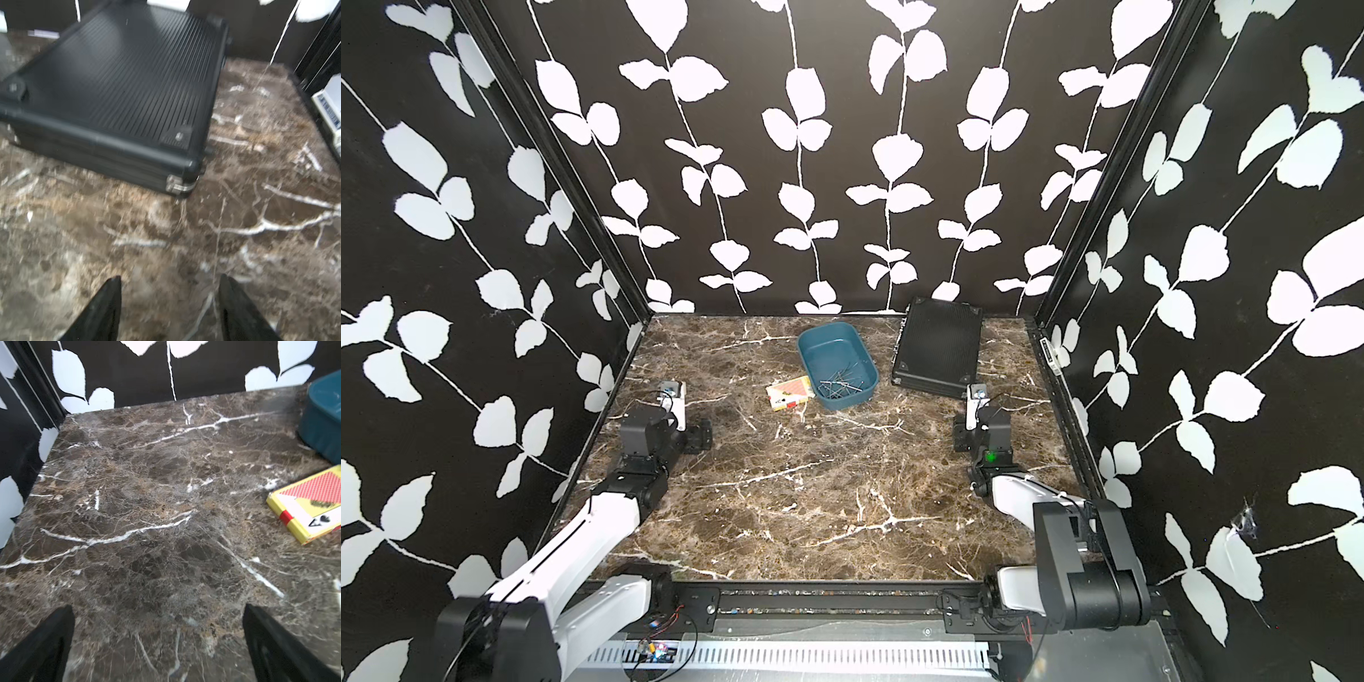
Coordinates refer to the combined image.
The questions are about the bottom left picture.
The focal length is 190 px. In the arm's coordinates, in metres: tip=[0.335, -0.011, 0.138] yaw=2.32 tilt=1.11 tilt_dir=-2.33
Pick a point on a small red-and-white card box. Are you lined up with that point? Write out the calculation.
Small red-and-white card box: pixel (324, 503)
Going straight down, the gripper lands at: (175, 637)
Error right in the picture ≈ 0.187 m
Error up in the picture ≈ 0.120 m
Picture right, in the arm's axes = (cos(yaw), sin(yaw)) = (cos(2.32), sin(2.32)) = (-0.681, 0.732)
Picture up, in the arm's axes = (-sin(yaw), cos(yaw)) = (-0.732, -0.681)
Move = error right · picture right + error up · picture up = 0.187 · (-0.681, 0.732) + 0.120 · (-0.732, -0.681) = (-0.215, 0.055) m
Target = tip + move = (0.335, -0.011) + (-0.215, 0.055) = (0.120, 0.044) m
Length of the move = √((-0.215)² + 0.055²) = 0.222 m
Lined up (within 0.02 m)? 0.222 ≥ 0.02, so no
